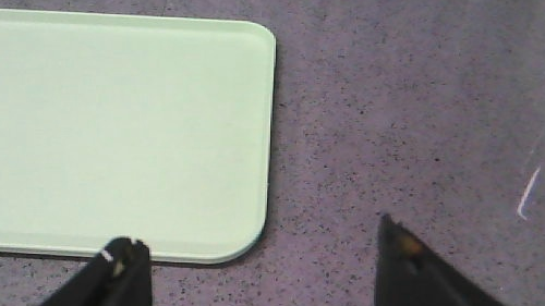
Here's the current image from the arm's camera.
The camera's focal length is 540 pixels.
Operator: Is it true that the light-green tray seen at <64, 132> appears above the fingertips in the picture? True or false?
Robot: true
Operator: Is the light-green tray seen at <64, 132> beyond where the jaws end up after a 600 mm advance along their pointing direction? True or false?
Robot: false
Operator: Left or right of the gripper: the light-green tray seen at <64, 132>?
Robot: left
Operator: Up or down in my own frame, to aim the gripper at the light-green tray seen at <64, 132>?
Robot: down
